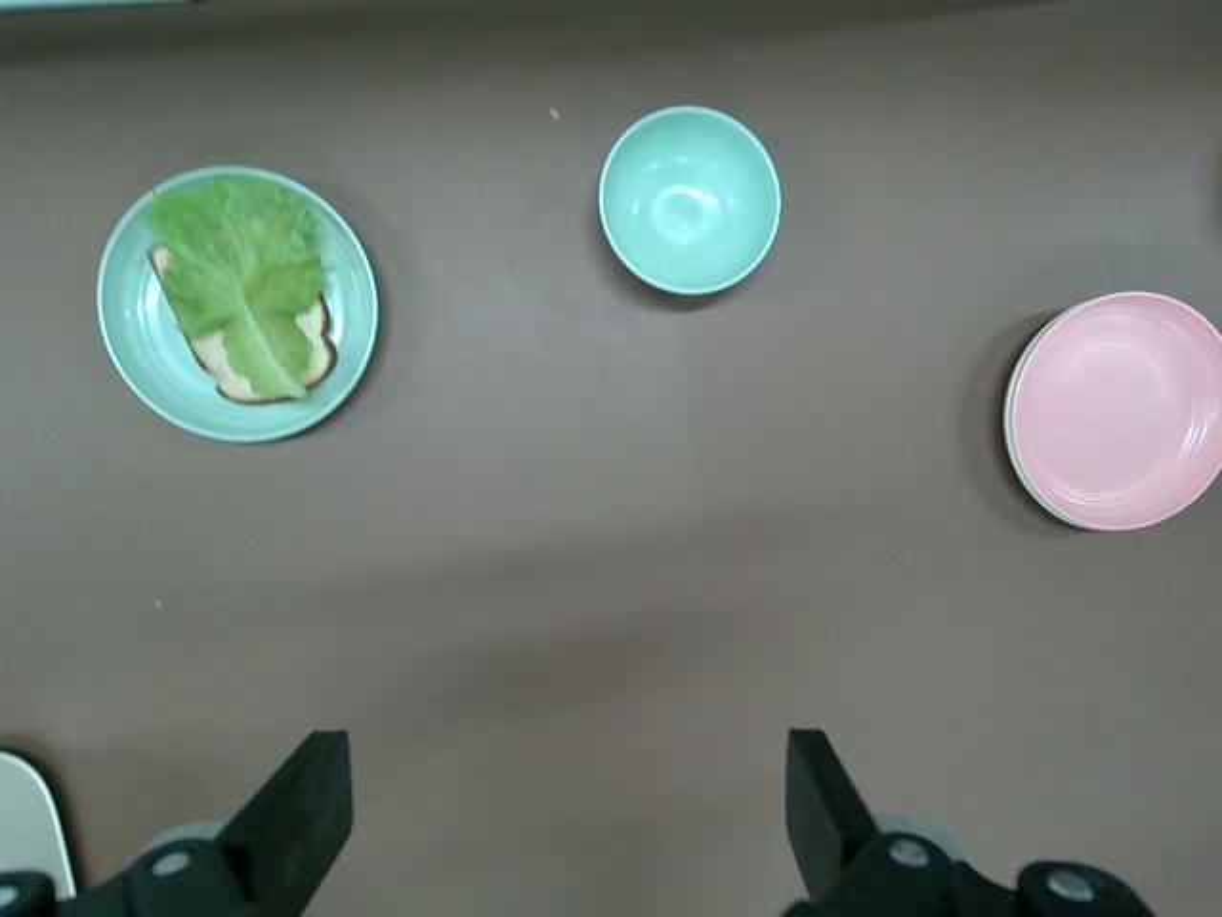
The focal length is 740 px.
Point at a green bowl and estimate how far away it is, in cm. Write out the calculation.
Position in the image: (690, 201)
Edges: (690, 106), (690, 297)
Apparent span = 297 - 106 = 191 px
Physical span: about 14.2 cm
Distance from the camera = focal length * physical span / apparent span = 740 * 14.2 / 191 = 55.0 cm
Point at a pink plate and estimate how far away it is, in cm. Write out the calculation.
Position in the image: (1116, 407)
Edges: (1112, 295), (1112, 530)
Apparent span = 530 - 295 = 235 px
Physical span: about 19.6 cm
Distance from the camera = focal length * physical span / apparent span = 740 * 19.6 / 235 = 61.7 cm
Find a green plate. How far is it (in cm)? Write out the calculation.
Position in the image: (125, 344)
Edges: (96, 304), (379, 304)
Apparent span = 379 - 96 = 283 px
Physical span: about 20.5 cm
Distance from the camera = focal length * physical span / apparent span = 740 * 20.5 / 283 = 53.6 cm
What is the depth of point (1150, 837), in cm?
66.8
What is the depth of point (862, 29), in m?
0.59
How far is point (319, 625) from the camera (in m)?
0.59
